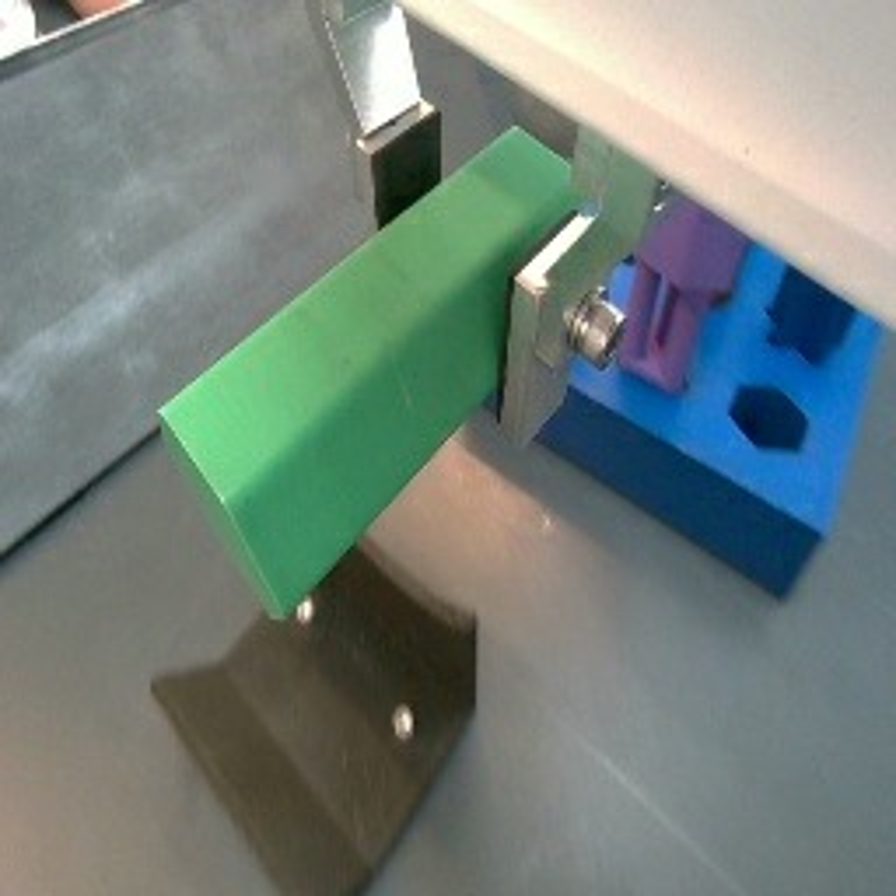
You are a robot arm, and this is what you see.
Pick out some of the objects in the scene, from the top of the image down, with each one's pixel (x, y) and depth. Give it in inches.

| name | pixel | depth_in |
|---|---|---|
| purple plastic part | [691, 260] | 10.6 |
| blue block with holes | [747, 463] | 11.6 |
| black metal bracket | [320, 733] | 10.8 |

